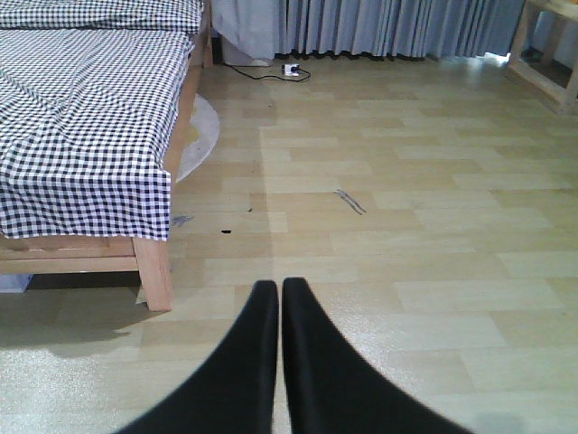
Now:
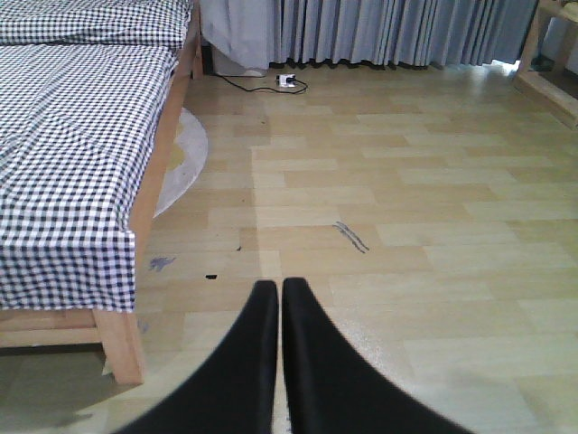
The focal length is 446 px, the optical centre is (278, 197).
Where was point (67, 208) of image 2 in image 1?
[114, 151]
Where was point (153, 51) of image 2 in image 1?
[172, 35]
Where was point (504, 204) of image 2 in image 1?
[489, 176]
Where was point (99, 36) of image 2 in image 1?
[124, 22]
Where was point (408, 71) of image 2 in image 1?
[406, 62]
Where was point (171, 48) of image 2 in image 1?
[188, 33]
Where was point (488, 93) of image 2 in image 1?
[480, 82]
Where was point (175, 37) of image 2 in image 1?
[192, 23]
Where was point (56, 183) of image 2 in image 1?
[103, 133]
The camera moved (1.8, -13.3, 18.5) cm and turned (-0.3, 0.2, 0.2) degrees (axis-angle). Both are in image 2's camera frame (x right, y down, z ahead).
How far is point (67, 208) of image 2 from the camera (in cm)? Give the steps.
In image 1: (114, 151)
Lens distortion: small
Corrected for the turn = (114, 151) rotated by (0.3, -0.2, -0.2) degrees = (112, 149)
Parallax in y = 149 - 208 = -59 px
Pixels from centre = 149 - 197 = -48 px
Depth = (focal length * move down - pixels from centre * move ahead) / parallax = (446 * (-13.3) - (-48) * 18.5) / (-59) = (-5931.8 - (-888)) / (-59) = -5043.8 / (-59) = 85.5 cm
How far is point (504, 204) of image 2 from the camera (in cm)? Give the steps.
In image 1: (489, 176)
Lens distortion: small
Corrected for the turn = (489, 176) rotated by (0.3, -0.2, -0.2) degrees = (487, 173)
Parallax in y = 173 - 204 = -31 px
Pixels from centre = 173 - 197 = -24 px
Depth = (focal length * move down - pixels from centre * move ahead) / parallax = (446 * (-13.3) - (-24) * 18.5) / (-31) = (-5931.8 - (-444)) / (-31) = -5487.8 / (-31) = 177.0 cm
